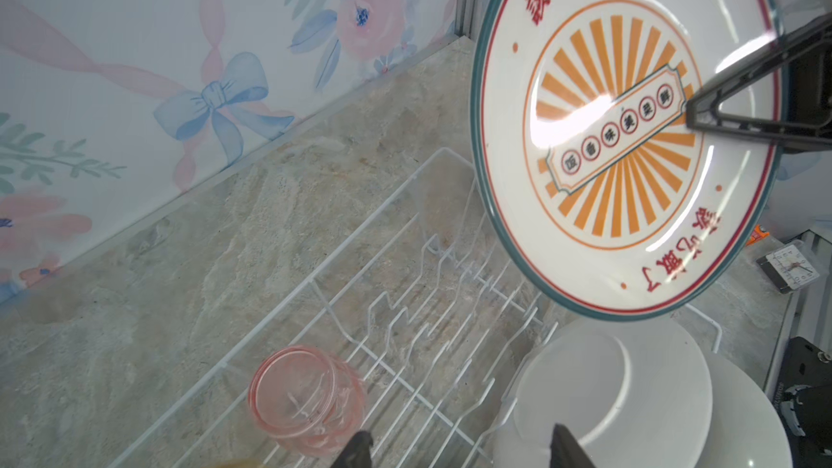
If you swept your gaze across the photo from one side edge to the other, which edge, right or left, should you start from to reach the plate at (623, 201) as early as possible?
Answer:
right
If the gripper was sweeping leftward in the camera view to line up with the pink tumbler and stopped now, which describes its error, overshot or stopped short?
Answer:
stopped short
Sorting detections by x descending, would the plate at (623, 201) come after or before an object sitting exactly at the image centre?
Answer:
before
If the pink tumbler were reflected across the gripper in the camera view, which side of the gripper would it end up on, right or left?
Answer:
right
